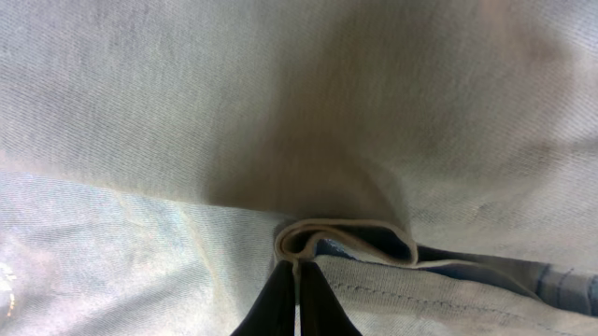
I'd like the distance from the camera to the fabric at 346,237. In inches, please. The camera is 4.2 inches from the fabric at 346,237.
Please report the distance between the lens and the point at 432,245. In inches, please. That's 4.4 inches.
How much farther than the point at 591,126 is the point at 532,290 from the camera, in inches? Estimated 1.2 inches.
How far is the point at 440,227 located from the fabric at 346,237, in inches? Close to 1.3 inches.
